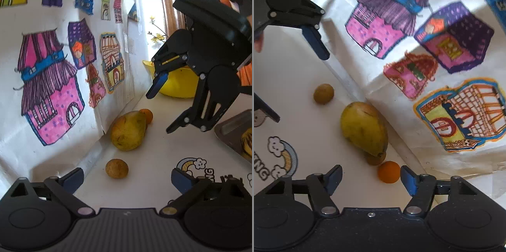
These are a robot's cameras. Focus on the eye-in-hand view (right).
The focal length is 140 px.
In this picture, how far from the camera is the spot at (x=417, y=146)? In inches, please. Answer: 7.9
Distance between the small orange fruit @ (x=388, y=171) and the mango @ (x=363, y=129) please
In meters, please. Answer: 0.075
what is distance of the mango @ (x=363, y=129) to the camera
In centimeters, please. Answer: 16.0
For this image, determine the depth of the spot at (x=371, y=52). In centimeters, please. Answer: 15.0
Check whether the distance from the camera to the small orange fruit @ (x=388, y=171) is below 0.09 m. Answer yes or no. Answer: no
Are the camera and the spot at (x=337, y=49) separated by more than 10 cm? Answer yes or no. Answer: yes
